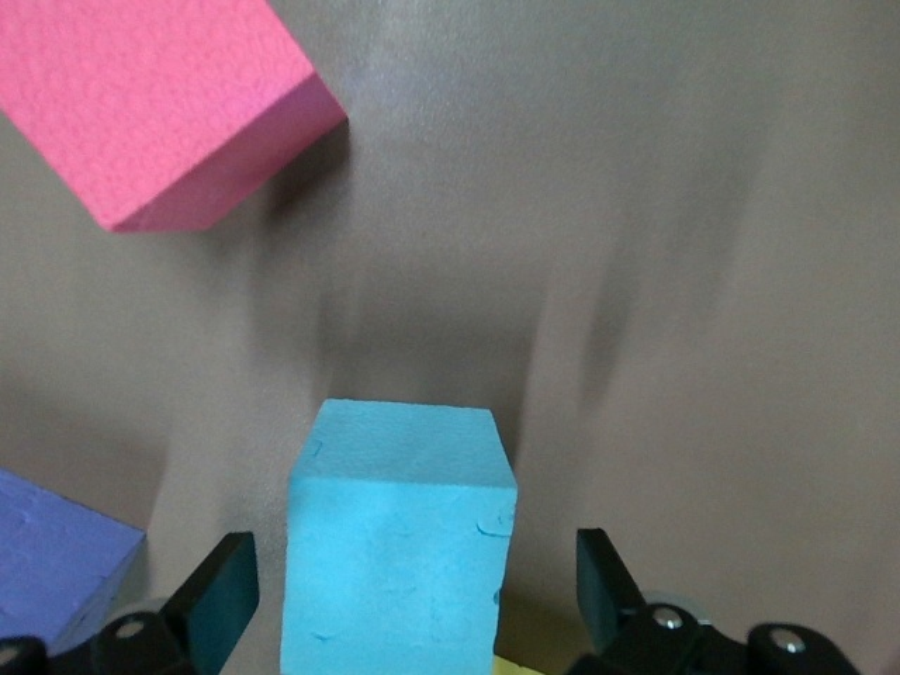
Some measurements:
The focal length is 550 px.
### If the light blue block seen at column 401, row 499 were pulled directly toward the pink block seen at column 163, row 106, would it move to the right or left in the image? Format: JSON
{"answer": "left"}

### If the photo were rotated 180 degrees, would the light blue block seen at column 401, row 499 be to the right or left of the pink block seen at column 163, row 106? Format: JSON
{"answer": "left"}

### When a scanner sweeps this picture from top to bottom, does it reach the pink block seen at column 163, row 106 earlier than the light blue block seen at column 401, row 499? Format: JSON
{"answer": "yes"}

### Suppose a haze effect is added that grows stronger toward the bottom of the picture; which of the pink block seen at column 163, row 106 or the light blue block seen at column 401, row 499 looks hazier? Format: JSON
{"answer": "the light blue block"}

